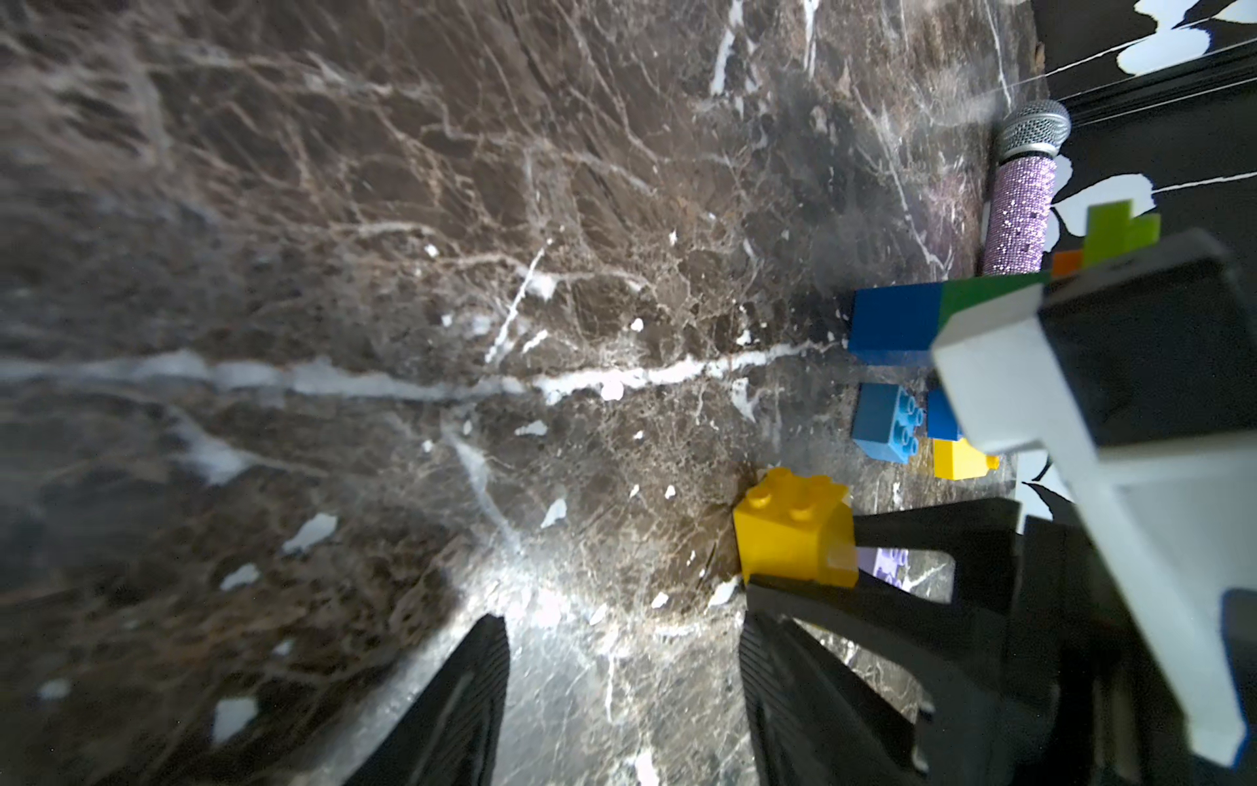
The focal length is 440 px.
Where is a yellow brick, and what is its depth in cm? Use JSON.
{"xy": [792, 517], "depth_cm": 15.4}
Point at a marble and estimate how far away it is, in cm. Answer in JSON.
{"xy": [377, 233], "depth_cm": 8.9}
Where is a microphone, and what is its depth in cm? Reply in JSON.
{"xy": [1032, 137], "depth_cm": 38.9}
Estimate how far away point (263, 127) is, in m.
0.077
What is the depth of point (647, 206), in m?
0.136
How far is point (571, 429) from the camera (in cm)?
12.1
